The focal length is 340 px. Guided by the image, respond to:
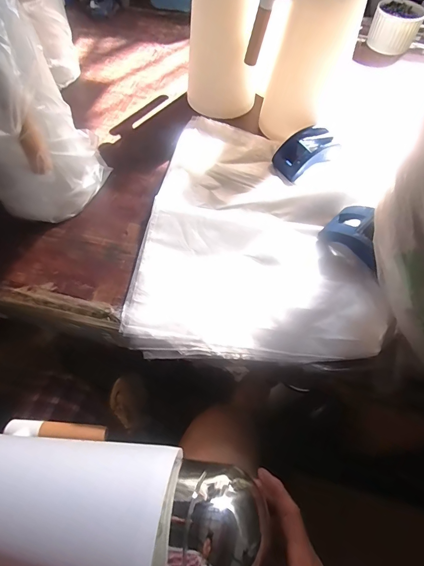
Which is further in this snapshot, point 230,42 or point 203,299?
point 230,42

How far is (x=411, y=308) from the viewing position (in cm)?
31.6

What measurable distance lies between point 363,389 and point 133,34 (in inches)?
35.86

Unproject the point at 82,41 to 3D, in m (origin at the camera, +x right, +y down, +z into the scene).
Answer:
(-0.292, -0.544, 0.754)

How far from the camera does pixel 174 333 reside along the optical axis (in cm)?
40.0

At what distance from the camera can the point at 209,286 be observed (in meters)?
0.44

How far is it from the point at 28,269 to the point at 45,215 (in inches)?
3.07

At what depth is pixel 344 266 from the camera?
0.46 m

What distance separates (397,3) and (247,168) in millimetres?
625

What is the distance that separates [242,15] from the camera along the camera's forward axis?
0.52 metres

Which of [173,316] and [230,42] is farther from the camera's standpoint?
[230,42]

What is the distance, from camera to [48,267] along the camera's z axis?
1.482ft

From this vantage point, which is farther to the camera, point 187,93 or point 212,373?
point 212,373

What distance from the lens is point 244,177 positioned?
549 mm

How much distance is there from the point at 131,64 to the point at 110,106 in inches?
6.28

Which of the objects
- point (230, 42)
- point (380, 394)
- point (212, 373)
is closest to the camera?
point (380, 394)

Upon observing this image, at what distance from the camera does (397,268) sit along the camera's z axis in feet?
1.07

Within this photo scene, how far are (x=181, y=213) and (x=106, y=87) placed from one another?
41.0cm

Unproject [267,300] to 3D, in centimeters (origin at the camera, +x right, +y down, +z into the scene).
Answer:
(7.1, 2.3, 43.6)

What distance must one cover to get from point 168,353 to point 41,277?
0.20 metres

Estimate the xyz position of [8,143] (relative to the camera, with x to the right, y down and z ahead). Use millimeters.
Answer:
(-207, -142, 342)

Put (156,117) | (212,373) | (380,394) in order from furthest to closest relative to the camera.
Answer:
(212,373)
(156,117)
(380,394)

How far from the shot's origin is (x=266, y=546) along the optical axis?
296 mm
